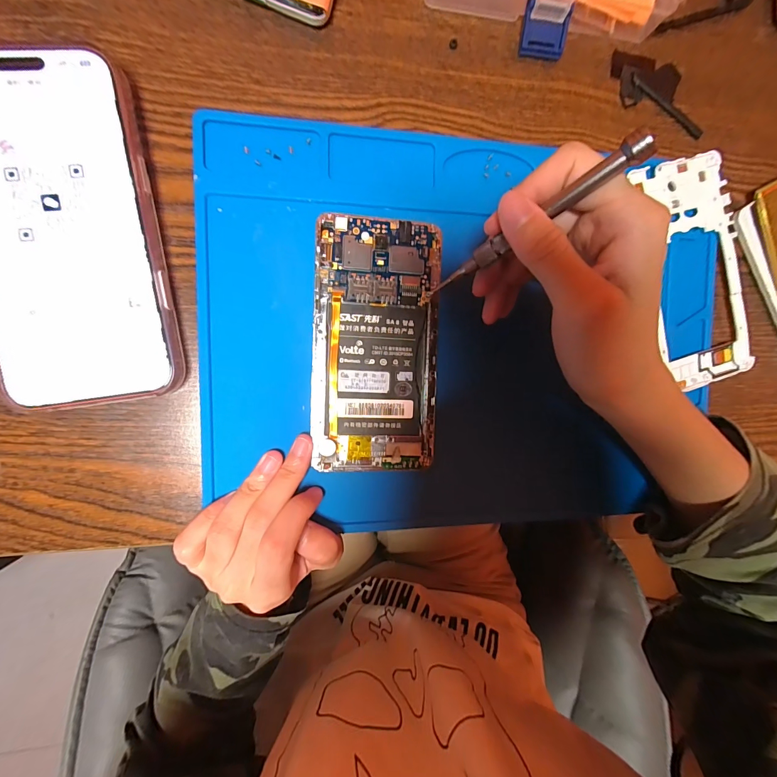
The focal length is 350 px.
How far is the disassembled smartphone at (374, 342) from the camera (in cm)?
19.7
